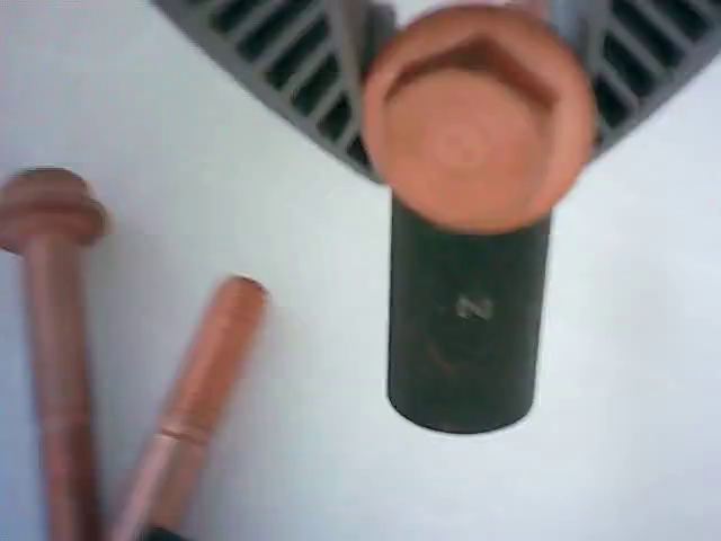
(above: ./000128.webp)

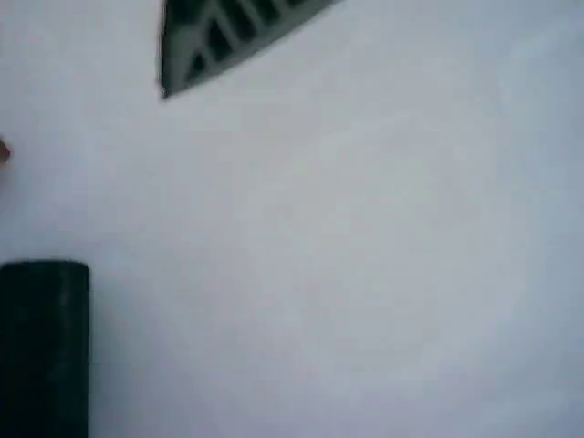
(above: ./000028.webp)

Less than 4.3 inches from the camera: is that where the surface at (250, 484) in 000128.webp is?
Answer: no
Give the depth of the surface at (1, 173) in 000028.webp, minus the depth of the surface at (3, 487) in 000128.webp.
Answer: -1.6 inches
